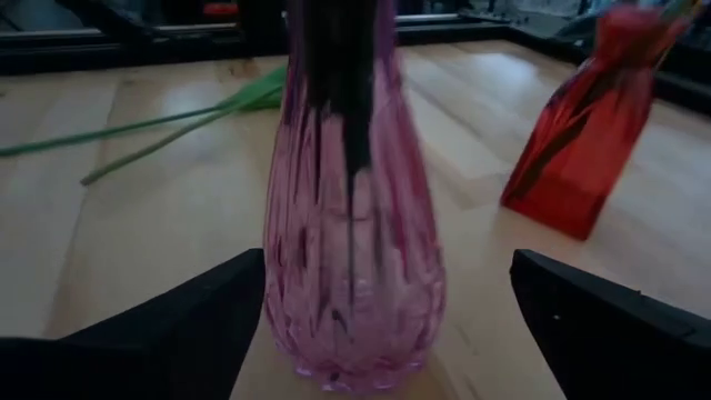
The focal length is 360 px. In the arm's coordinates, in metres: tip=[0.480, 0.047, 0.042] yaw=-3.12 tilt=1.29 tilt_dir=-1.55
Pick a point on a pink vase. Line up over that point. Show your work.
Pink vase: at (353, 222)
Where the gripper would land: (393, 263)
Gap right in the image ≈ -0.012 m
Gap up in the image ≈ -0.002 m
Image right, in the arm's axes = (cos(yaw), sin(yaw)) = (cos(-3.12), sin(-3.12)) = (-1.000, -0.022)
Image up, in the arm's axes = (-sin(yaw), cos(yaw)) = (0.022, -1.000)
Move = gap right × image right + gap up × image up = -0.012 × (-1.000, -0.022) + (-0.002) × (0.022, -1.000) = (0.012, 0.002) m
Goal = tip + move = (0.480, 0.047) + (0.012, 0.002) = (0.492, 0.049) m
Length of the move = √(0.012² + 0.002²) = 0.012 m
Lined up already (within 0.02 m)? 0.012 < 0.02, so yes
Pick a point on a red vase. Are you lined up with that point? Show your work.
Red vase: at (582, 145)
Where the gripper would land: (393, 263)
Gap right in the image ≈ 0.103 m
Gap up in the image ≈ 0.087 m
Image right, in the arm's axes = (cos(yaw), sin(yaw)) = (cos(-3.12), sin(-3.12)) = (-1.000, -0.022)
Image up, in the arm's axes = (-sin(yaw), cos(yaw)) = (0.022, -1.000)
Move = gap right × image right + gap up × image up = 0.103 × (-1.000, -0.022) + 0.087 × (0.022, -1.000) = (-0.101, -0.089) m
Goal = tip + move = (0.480, 0.047) + (-0.101, -0.089) = (0.379, -0.042) m
Length of the move = √((-0.101)² + (-0.089)²) = 0.135 m
Lined up (within 0.02 m)? 0.135 ≥ 0.02, so no
